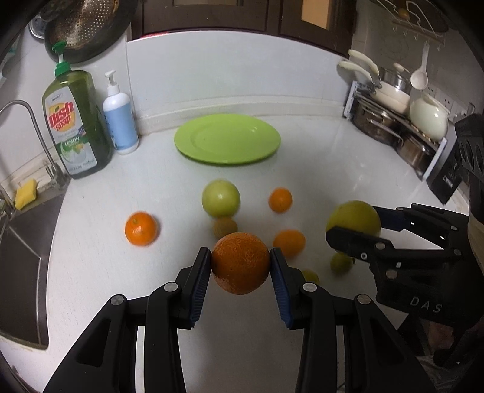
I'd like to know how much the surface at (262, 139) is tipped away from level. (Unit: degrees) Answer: 16
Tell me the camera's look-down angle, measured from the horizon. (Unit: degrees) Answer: 45
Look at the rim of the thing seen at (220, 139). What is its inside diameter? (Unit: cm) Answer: 20
